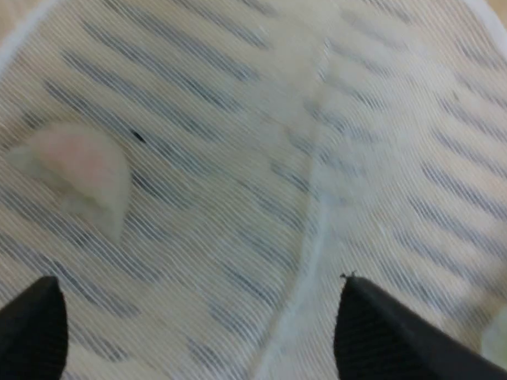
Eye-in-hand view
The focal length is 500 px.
estimated depth of the pinkish dumpling - 171 mm
the pinkish dumpling actual length - 41 mm
the pinkish dumpling est. width - 26 mm
